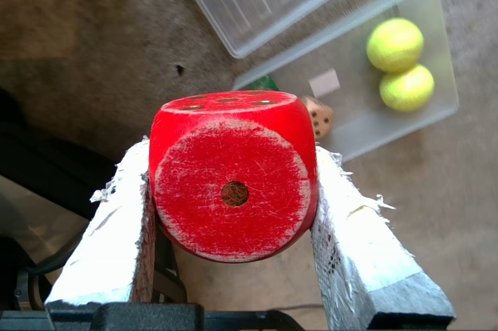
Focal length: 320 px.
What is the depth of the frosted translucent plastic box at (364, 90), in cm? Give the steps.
True size ≈ 18.6 cm
Opposite edges: (327, 26), (392, 140)
Size in the image = √((392 - 327)² + (140 - 26)²) = 131 px
Depth = focal length × true size / size in the image = 320 × 18.6 / 131 = 45.4 cm
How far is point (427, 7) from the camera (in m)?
0.384
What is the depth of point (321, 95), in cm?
49.4
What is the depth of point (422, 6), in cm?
38.7
